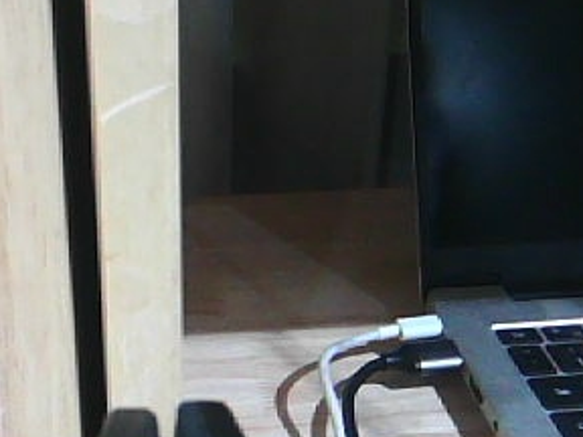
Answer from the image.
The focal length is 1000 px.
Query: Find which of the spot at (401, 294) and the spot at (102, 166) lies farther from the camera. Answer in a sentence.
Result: Looking at the spot at (401, 294) and the spot at (102, 166), the one further back is the spot at (401, 294).
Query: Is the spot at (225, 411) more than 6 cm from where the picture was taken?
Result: Yes.
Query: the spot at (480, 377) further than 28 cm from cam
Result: Yes.
